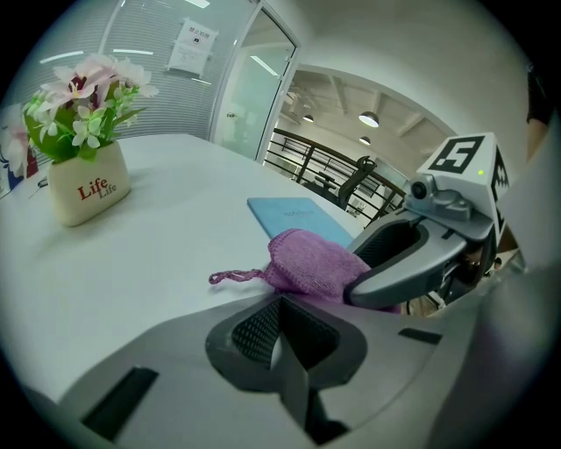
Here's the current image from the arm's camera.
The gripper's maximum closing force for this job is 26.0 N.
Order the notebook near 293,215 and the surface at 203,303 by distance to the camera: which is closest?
the surface at 203,303

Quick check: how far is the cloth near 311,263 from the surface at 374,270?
2.0 inches

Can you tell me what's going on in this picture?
A robotic gripper holds a purple cloth over a white table, with a blue notebook-like item and a vase of flowers nearby, in a bright office-like space.

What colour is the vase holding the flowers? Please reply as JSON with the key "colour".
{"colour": "cream"}

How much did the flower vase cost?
Can't tell from the photo.

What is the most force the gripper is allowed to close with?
The gripper's maximum closing force is 26.0 N.

